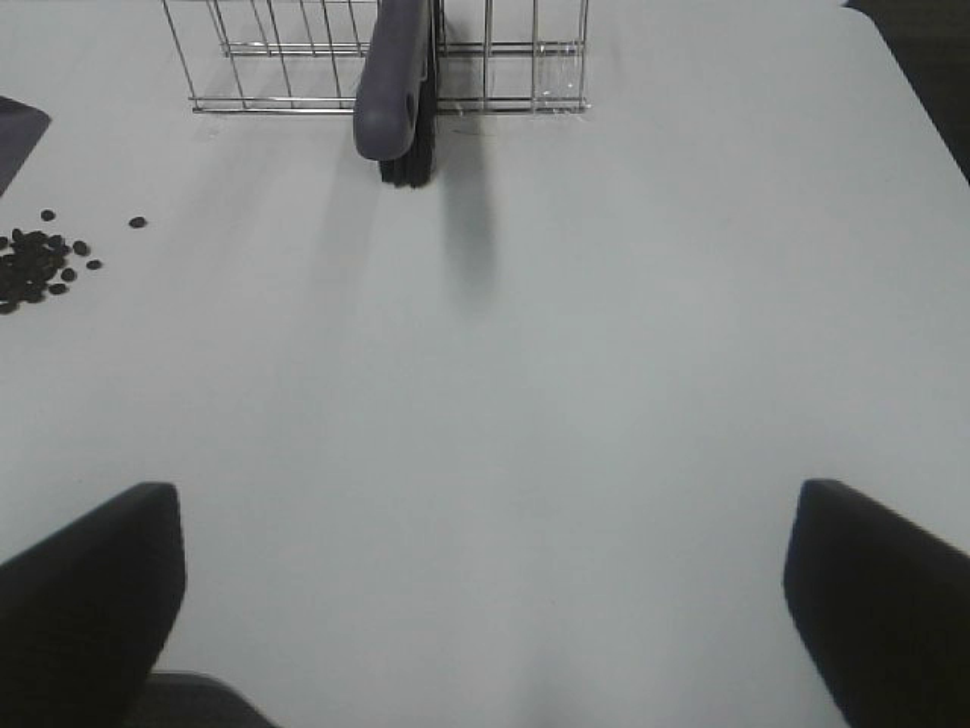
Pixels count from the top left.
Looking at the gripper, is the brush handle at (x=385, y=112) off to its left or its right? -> Confirmed: left.
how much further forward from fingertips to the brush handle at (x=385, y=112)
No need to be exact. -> Still 0.26 meters.
